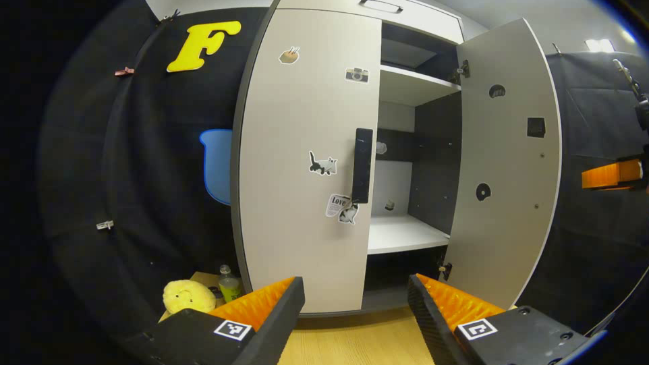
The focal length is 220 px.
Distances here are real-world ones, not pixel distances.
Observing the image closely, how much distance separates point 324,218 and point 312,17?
502 millimetres

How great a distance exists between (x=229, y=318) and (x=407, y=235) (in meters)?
0.534

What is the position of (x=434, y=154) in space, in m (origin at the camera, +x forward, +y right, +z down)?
(0.584, 0.330, -0.095)

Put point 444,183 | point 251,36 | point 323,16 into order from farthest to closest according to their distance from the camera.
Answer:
1. point 251,36
2. point 444,183
3. point 323,16

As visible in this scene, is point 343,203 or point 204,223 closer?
point 343,203

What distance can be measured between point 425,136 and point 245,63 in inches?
28.96

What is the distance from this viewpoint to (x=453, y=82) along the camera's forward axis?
450 millimetres

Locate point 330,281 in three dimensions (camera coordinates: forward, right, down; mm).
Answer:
(438, 8, 250)

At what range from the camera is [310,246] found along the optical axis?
41.9 cm

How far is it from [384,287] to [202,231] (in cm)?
70.3

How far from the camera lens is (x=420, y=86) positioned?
1.563ft

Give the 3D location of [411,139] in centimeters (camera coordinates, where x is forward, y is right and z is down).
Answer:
(71.1, 30.6, -17.3)

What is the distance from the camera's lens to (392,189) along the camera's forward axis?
737 mm

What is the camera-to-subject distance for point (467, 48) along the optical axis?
14.00 inches

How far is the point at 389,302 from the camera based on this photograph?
46.9 cm

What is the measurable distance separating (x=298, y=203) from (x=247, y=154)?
14.0 cm

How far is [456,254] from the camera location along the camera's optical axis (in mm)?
448

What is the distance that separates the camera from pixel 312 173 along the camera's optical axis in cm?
39.7

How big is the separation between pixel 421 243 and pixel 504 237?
215 mm

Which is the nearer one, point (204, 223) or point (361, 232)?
point (361, 232)

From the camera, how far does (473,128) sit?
0.393 metres

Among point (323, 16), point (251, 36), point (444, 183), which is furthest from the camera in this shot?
point (251, 36)

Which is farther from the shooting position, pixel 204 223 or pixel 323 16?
pixel 204 223
